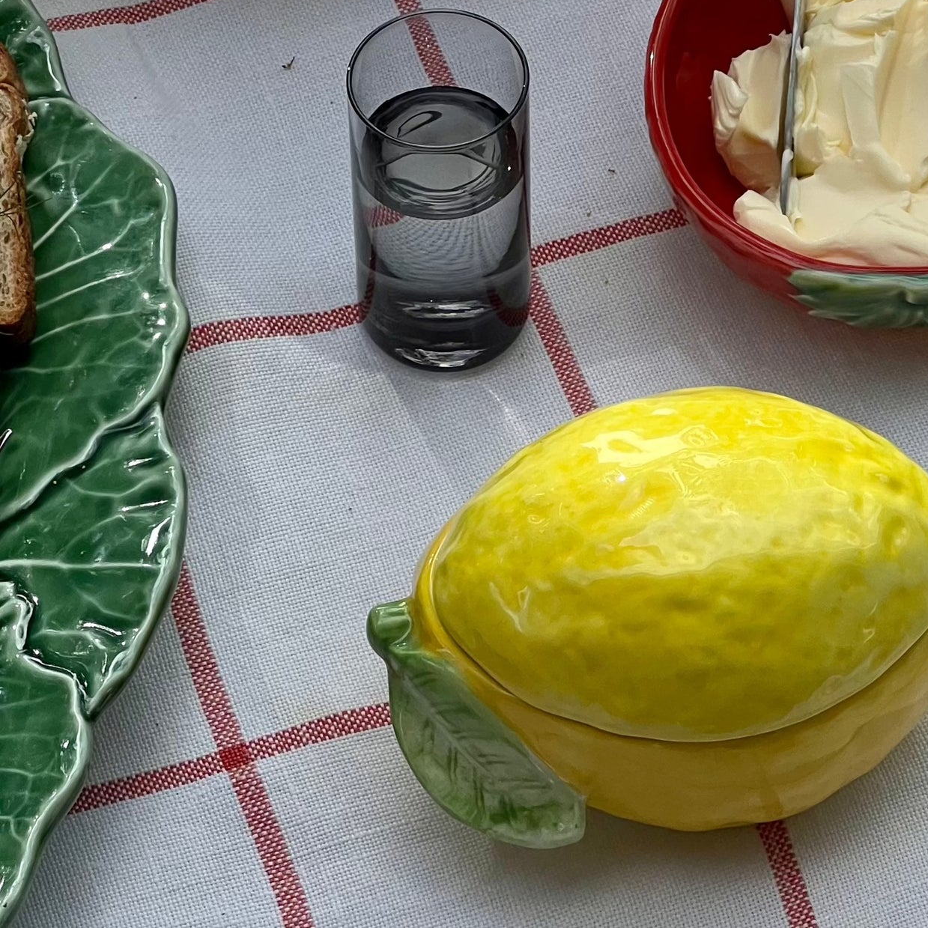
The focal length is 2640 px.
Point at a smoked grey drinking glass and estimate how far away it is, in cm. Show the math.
Pixel: (442, 187)
Endpoints: (436, 12), (448, 368)
Size in pixels = √((448 - 436)² + (368 - 12)²) = 356 px
True size ≈ 7.9 cm
Distance from the camera = focal length × true size / size in pixels = 2640 × 7.9 / 356 = 58.6 cm
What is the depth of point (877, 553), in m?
0.495
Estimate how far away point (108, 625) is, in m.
0.531
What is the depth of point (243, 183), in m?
0.626
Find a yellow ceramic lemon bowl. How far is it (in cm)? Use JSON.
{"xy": [681, 619], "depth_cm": 48.8}
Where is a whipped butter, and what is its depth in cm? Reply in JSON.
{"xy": [898, 114], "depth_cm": 59.3}
